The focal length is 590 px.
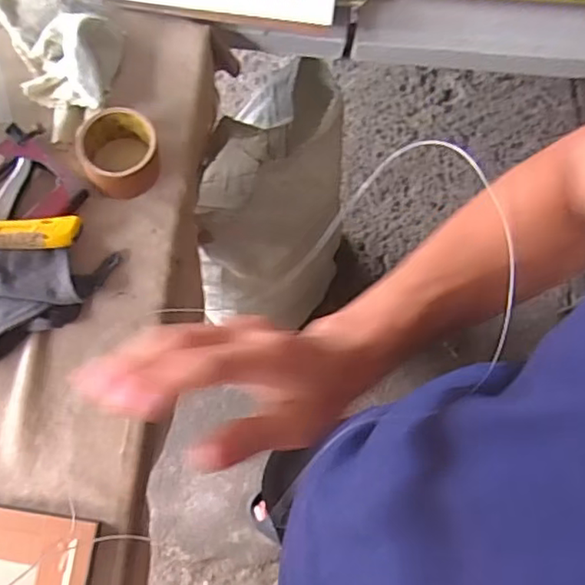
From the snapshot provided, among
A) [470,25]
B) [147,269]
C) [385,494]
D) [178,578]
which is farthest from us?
[178,578]

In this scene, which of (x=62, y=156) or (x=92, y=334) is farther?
(x=62, y=156)

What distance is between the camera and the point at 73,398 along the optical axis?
1.926 ft

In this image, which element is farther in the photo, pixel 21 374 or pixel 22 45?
pixel 22 45

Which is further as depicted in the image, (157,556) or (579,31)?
(157,556)

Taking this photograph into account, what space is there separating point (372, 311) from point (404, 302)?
20mm

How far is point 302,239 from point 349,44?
26.7 cm

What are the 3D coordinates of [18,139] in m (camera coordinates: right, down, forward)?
(-0.319, -0.177, 0.667)

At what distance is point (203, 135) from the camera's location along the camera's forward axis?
779 mm

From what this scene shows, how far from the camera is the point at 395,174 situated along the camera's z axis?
1653 mm

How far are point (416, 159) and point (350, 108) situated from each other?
0.224 m

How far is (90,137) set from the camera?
26.98 inches

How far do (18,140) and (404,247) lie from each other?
42.88 inches

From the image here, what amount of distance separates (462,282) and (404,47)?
21.79 inches

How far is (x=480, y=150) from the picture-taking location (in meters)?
1.726

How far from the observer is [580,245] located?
0.399m

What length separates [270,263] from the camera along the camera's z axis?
38.37 inches

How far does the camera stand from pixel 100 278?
0.636 metres

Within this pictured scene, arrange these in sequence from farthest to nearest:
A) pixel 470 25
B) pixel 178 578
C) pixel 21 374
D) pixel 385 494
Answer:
pixel 178 578, pixel 470 25, pixel 21 374, pixel 385 494

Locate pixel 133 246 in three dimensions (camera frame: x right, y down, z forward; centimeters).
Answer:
(-18.2, -5.2, 65.8)

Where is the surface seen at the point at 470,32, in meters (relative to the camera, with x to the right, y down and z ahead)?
(0.223, -0.330, 0.842)

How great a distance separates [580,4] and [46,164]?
712mm

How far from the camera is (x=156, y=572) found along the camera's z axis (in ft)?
3.989
